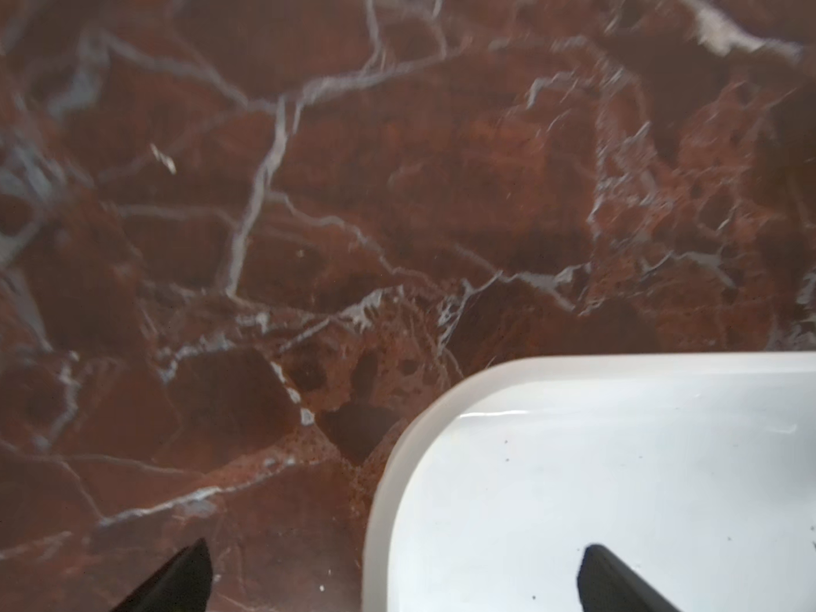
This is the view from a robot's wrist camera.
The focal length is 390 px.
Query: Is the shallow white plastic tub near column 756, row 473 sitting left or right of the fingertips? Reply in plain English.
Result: Relative to my fingers, the shallow white plastic tub near column 756, row 473 is on my right.
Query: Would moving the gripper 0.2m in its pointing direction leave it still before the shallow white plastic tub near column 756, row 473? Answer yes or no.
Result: no
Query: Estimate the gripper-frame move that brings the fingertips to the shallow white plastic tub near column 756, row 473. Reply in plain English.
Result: The hand-frame displacement from the fingertips to the shallow white plastic tub near column 756, row 473 is 0.169m right, 0.043m down and 0.073m forward.
